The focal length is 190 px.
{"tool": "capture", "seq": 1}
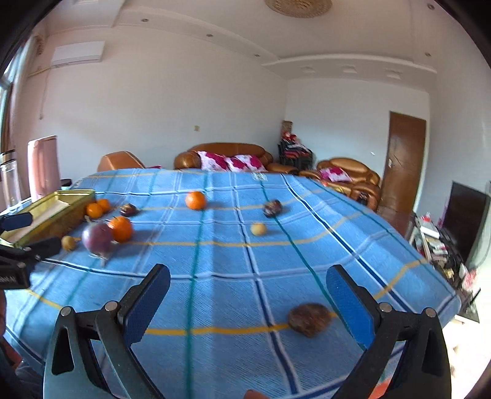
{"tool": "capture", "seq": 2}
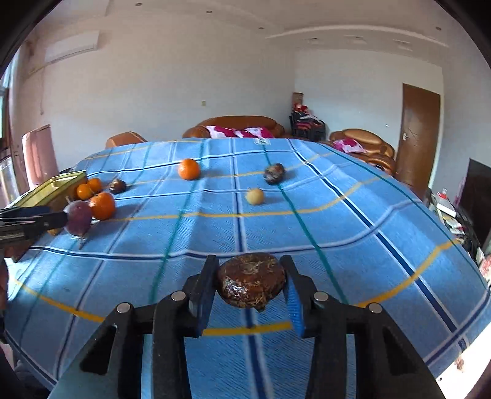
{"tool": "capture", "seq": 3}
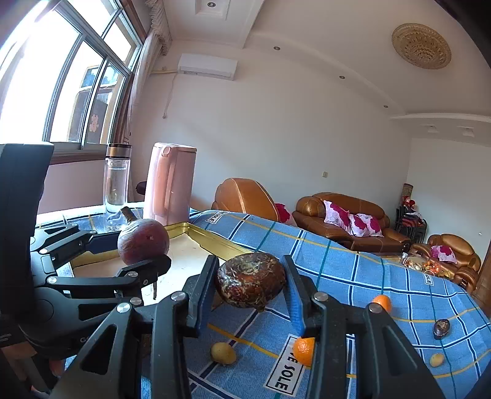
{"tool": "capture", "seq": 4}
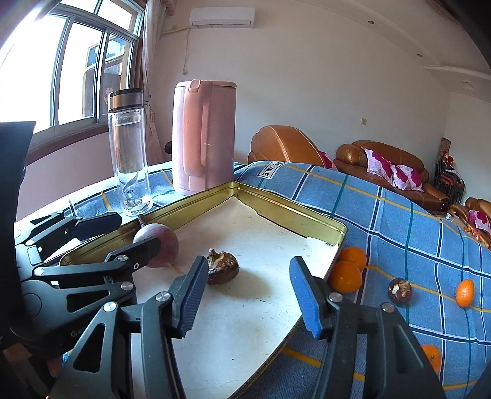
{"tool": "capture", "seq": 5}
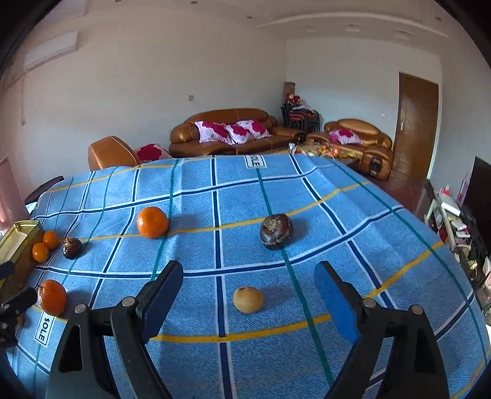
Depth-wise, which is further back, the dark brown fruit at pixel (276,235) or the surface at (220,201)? the surface at (220,201)
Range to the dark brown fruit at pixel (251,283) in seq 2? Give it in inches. 3.5 inches
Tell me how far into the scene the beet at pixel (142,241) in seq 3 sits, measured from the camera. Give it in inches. 5.4 inches
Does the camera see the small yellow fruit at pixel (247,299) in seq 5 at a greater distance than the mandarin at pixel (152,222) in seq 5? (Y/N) N
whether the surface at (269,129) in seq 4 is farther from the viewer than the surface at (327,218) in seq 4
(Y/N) Y
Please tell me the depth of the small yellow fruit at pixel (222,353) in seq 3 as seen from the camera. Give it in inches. 6.0 inches
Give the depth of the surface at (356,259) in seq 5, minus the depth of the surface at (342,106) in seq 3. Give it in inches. -93.9 inches
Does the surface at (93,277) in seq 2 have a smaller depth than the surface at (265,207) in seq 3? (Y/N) Y
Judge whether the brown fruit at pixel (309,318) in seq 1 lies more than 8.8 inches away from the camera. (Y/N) N
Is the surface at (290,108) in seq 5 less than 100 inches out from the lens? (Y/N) N
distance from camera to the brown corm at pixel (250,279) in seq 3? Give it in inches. 3.6 inches
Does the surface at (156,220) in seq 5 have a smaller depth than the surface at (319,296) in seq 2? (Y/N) N
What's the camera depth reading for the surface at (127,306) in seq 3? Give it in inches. 2.5 inches
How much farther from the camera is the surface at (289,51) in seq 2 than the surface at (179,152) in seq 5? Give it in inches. 41.3 inches
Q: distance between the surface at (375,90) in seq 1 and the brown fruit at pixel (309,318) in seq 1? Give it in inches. 183.0 inches
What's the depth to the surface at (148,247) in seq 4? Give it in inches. 5.2 inches
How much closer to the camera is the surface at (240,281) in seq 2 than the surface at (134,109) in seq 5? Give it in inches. 70.6 inches
